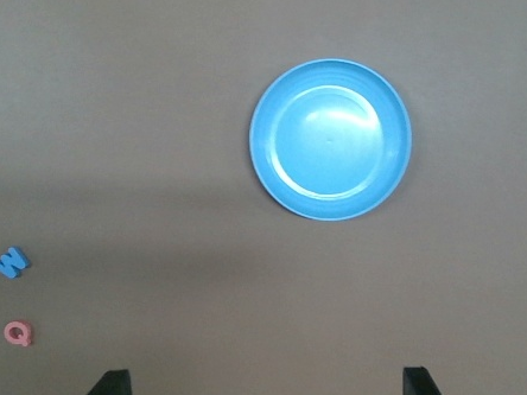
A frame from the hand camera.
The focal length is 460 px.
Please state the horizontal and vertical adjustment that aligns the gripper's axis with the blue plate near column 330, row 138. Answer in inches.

Right: 2.1 in and up: 3.9 in.

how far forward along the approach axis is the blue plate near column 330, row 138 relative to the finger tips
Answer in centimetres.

Roughly 43.3 cm.

